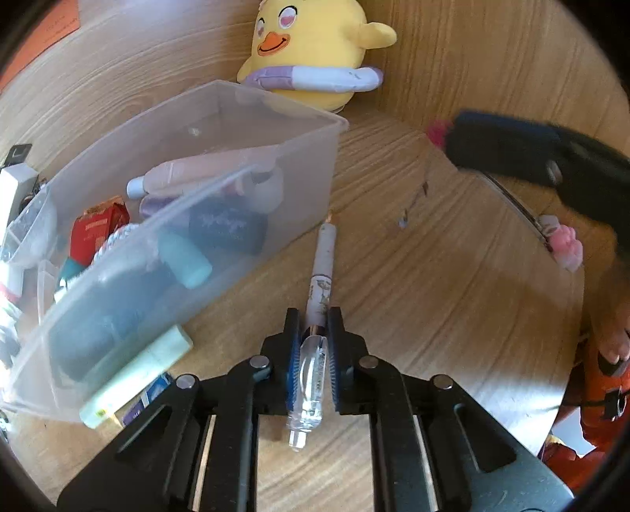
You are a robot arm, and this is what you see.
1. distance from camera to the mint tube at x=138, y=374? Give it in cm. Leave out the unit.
9
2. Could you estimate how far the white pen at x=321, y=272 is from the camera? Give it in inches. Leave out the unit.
5
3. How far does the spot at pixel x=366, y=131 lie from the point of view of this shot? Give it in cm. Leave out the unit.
25
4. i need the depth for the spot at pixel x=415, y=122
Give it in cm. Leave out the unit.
26
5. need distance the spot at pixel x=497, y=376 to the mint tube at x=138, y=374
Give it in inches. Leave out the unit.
8
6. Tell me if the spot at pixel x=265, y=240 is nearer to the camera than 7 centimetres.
No
